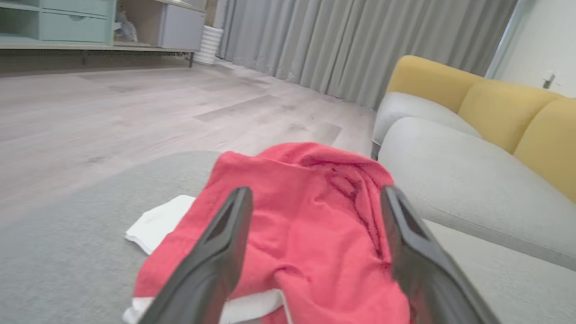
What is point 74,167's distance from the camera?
104.6cm

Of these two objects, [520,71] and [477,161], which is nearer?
[477,161]

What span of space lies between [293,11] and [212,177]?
370.8 cm

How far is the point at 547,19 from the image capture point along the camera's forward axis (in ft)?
7.376

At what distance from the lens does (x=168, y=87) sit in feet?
7.075

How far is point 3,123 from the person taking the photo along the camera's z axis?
118.5 centimetres

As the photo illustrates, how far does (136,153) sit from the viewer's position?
1.228m

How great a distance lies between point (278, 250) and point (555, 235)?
660 millimetres

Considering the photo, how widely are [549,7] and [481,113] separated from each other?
1163mm

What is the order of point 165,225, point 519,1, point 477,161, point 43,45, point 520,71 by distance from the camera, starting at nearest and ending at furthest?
point 165,225
point 477,161
point 43,45
point 520,71
point 519,1

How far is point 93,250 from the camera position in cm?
26.6

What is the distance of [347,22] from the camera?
3468 millimetres

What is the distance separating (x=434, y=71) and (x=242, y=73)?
1.866 m

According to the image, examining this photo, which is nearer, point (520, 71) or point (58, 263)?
point (58, 263)

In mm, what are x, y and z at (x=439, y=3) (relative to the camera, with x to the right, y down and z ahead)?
(1539, -1617, 3189)

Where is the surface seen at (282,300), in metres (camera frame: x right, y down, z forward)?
(-0.004, 0.088, 0.204)

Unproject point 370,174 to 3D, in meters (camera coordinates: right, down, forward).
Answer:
(0.078, 0.012, 0.301)

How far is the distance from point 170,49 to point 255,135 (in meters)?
1.282

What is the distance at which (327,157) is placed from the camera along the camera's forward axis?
28.9 cm

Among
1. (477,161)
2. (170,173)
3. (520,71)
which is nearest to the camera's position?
(170,173)

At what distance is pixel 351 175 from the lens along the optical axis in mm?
297

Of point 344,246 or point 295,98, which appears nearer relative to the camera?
point 344,246

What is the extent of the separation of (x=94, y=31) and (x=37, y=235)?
2.021 metres
